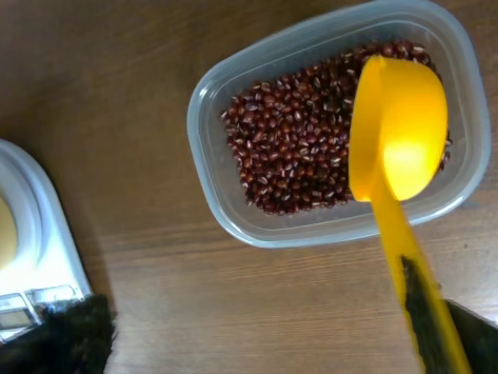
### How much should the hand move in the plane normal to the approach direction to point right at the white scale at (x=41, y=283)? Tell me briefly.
Move the gripper 239mm left and 160mm down.

